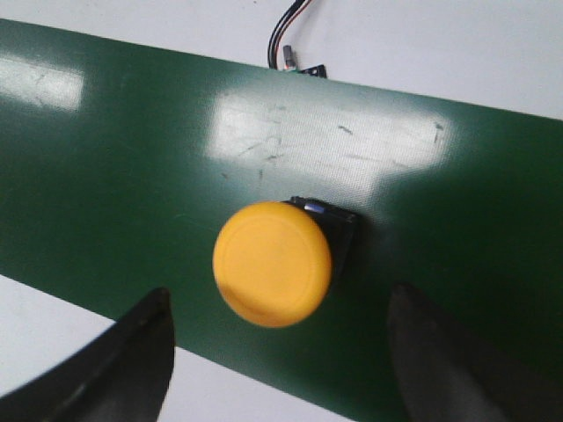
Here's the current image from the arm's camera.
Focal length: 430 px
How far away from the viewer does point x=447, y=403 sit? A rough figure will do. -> Its depth is about 81 mm.
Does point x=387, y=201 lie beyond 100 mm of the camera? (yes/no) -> Yes.
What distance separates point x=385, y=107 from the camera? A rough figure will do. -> Depth: 194 mm.
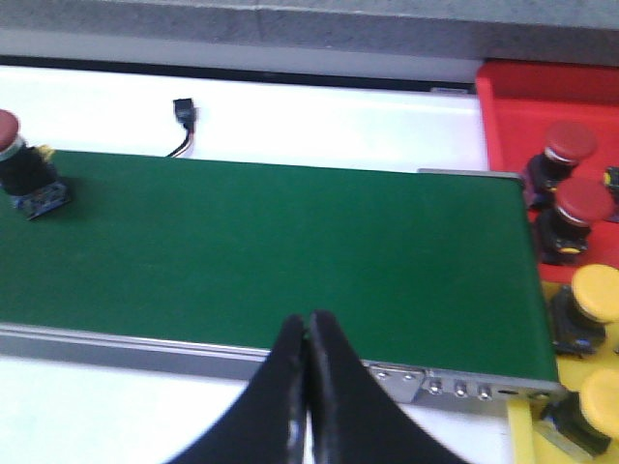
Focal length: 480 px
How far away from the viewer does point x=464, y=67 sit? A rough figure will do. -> Its depth is about 488 mm.
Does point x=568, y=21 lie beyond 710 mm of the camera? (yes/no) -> No.
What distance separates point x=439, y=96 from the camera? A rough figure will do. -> Depth: 508 mm.
